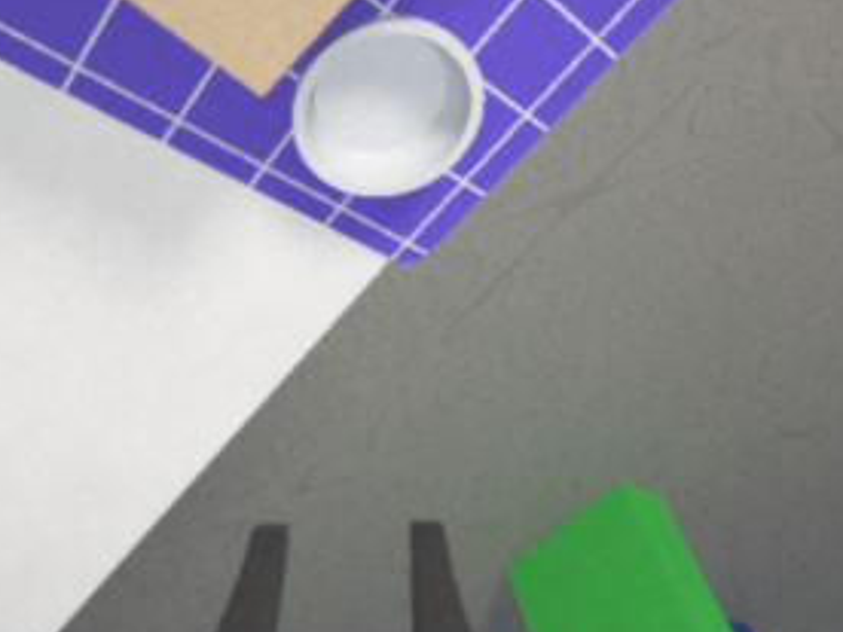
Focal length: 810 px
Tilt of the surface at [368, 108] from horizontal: 0 deg
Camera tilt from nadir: 47 deg
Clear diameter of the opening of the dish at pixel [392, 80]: 5.9 cm
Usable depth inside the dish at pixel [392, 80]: 1.5 cm
